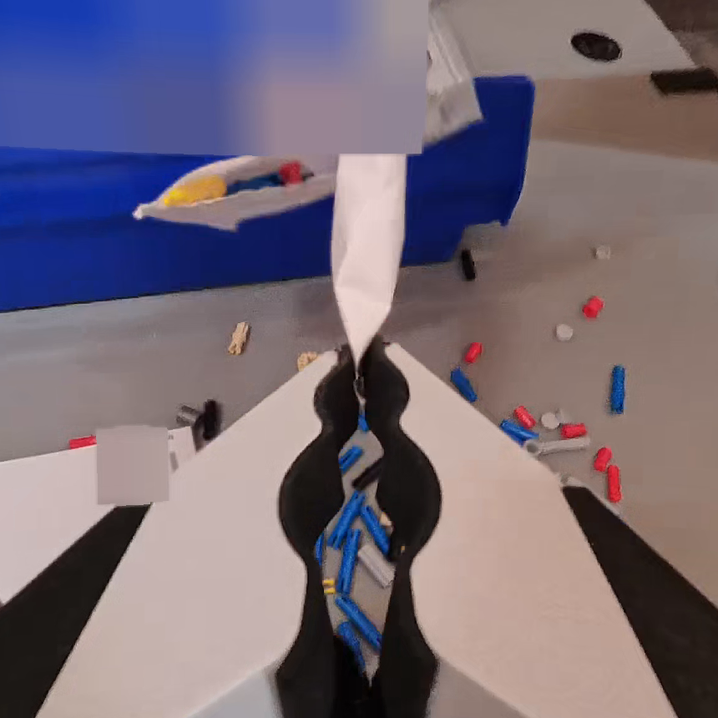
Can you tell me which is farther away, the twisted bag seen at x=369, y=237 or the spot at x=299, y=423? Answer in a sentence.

Out of the twisted bag seen at x=369, y=237 and the spot at x=299, y=423, the one further from the camera is the twisted bag seen at x=369, y=237.

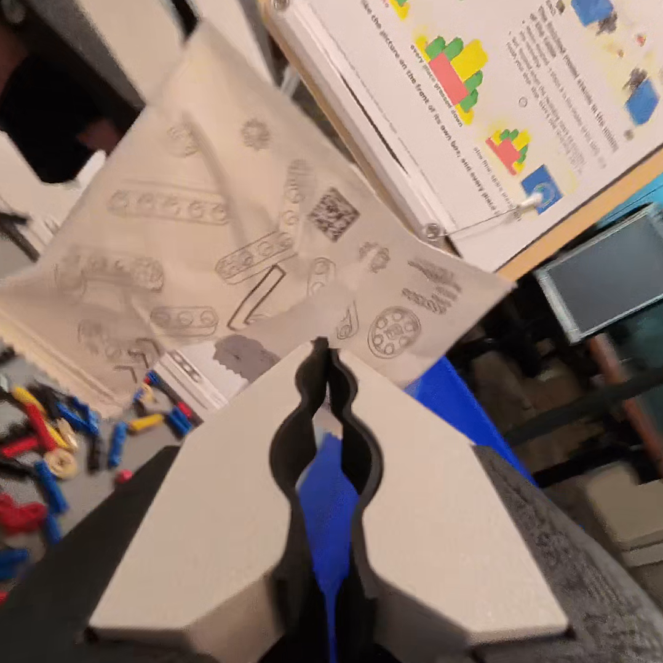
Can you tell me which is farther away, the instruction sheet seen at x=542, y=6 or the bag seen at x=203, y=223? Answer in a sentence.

Out of the instruction sheet seen at x=542, y=6 and the bag seen at x=203, y=223, the one further from the camera is the instruction sheet.

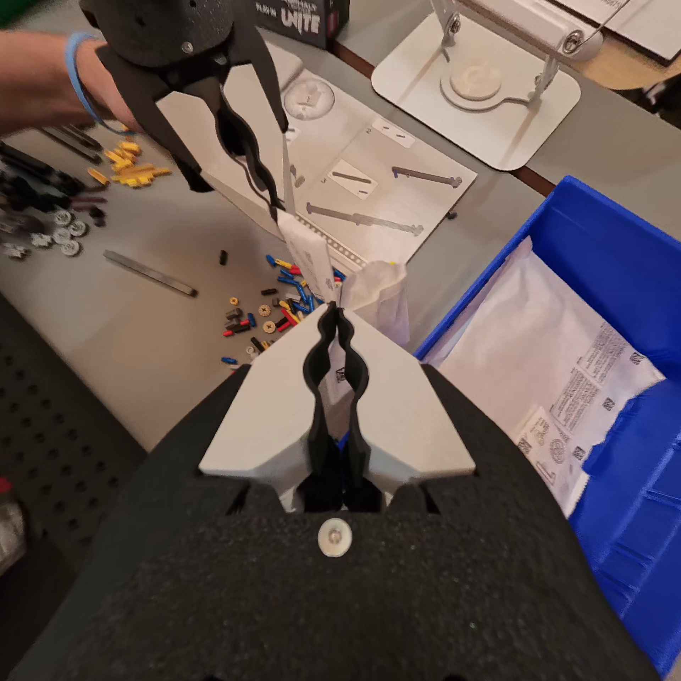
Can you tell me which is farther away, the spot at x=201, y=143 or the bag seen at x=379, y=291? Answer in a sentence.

Out of the spot at x=201, y=143 and the bag seen at x=379, y=291, the one further from the camera is the spot at x=201, y=143.

